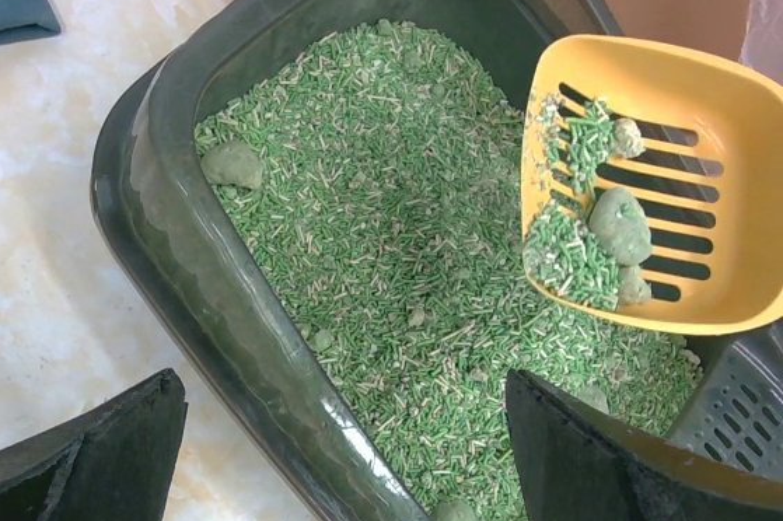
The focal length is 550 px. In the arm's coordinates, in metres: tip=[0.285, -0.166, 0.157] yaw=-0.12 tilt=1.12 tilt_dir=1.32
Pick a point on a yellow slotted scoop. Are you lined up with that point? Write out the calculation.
Yellow slotted scoop: at (706, 179)
Going straight down, the gripper lands at: (310, 398)
Error right in the picture ≈ 0.154 m
Error up in the picture ≈ 0.087 m
Picture right, in the arm's axes = (cos(yaw), sin(yaw)) = (cos(-0.12), sin(-0.12)) = (0.993, -0.120)
Picture up, in the arm's axes = (-sin(yaw), cos(yaw)) = (0.120, 0.993)
Move = error right × picture right + error up × picture up = 0.154 × (0.993, -0.120) + 0.087 × (0.120, 0.993) = (0.163, 0.068) m
Target = tip + move = (0.285, -0.166) + (0.163, 0.068) = (0.448, -0.098) m
Length of the move = √(0.163² + 0.068²) = 0.177 m
Lined up (within 0.02 m)? 0.177 ≥ 0.02, so no
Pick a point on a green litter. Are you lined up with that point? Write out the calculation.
Green litter: at (380, 226)
Going straight down, the gripper lands at: (310, 398)
Error right in the picture ≈ 0.051 m
Error up in the picture ≈ 0.099 m
Picture right, in the arm's axes = (cos(yaw), sin(yaw)) = (cos(-0.12), sin(-0.12)) = (0.993, -0.120)
Picture up, in the arm's axes = (-sin(yaw), cos(yaw)) = (0.120, 0.993)
Move = error right × picture right + error up × picture up = 0.051 × (0.993, -0.120) + 0.099 × (0.120, 0.993) = (0.063, 0.092) m
Target = tip + move = (0.285, -0.166) + (0.063, 0.092) = (0.348, -0.074) m
Length of the move = √(0.063² + 0.092²) = 0.112 m
Lined up (within 0.02 m)? 0.112 ≥ 0.02, so no
